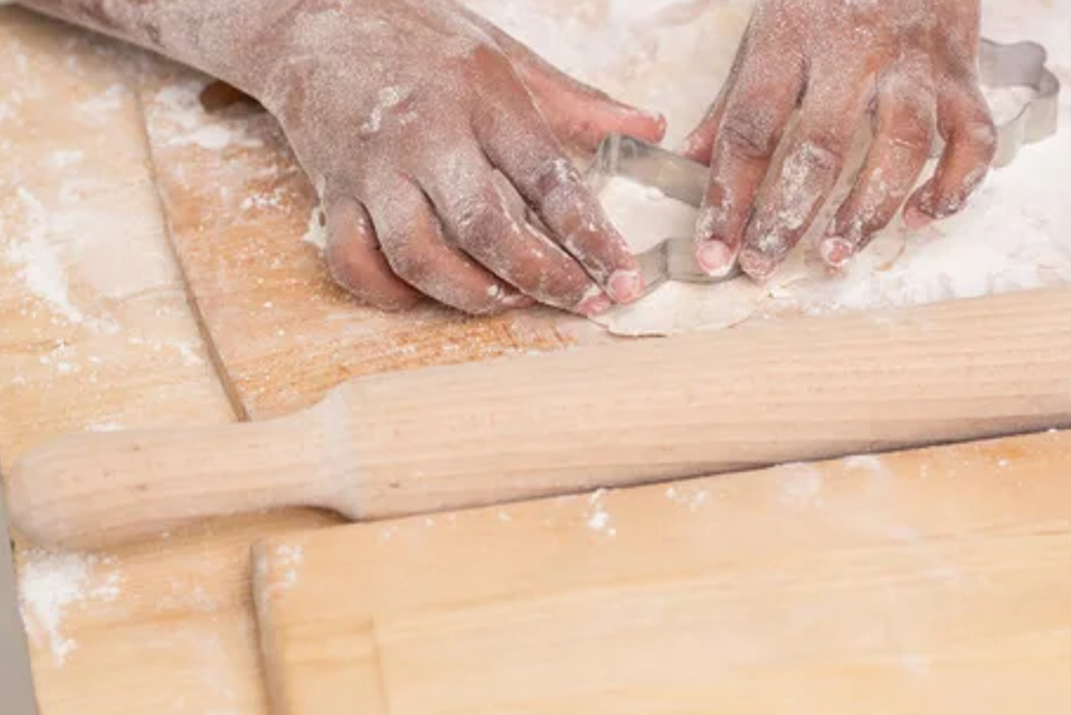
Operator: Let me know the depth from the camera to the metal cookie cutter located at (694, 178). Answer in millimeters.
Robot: 1008 mm
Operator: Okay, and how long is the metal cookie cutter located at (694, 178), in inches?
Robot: 7.9 in
